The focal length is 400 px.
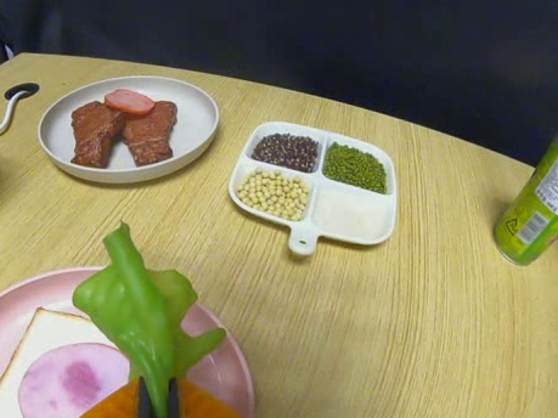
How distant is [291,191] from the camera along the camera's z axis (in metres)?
0.379

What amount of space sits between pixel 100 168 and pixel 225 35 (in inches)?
16.86

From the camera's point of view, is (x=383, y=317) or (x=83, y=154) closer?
(x=383, y=317)

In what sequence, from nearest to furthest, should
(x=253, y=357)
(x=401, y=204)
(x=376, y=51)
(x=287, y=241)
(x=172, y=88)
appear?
(x=253, y=357), (x=287, y=241), (x=401, y=204), (x=172, y=88), (x=376, y=51)

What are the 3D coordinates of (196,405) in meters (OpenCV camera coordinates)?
(-0.023, 0.073, 0.113)

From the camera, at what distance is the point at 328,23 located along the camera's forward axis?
1.847 ft

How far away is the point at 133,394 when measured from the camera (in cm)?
11.6

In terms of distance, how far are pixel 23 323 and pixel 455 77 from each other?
64.9cm

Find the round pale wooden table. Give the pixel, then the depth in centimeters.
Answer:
(443, 351), 28.8 centimeters

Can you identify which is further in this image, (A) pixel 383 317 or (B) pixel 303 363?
(A) pixel 383 317

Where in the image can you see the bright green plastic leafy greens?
[140,311]

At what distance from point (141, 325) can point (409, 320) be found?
0.775 ft

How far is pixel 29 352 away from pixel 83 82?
0.491 metres

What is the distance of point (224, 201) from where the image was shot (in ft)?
1.227

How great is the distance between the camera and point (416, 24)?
1.684 ft

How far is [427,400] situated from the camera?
0.838ft

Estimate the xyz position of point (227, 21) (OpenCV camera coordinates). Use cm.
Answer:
(-6.6, -37.2, 62.0)

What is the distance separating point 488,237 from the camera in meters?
0.392

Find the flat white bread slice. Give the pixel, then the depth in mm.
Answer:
(33, 349), 202 mm

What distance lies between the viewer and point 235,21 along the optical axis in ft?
2.022
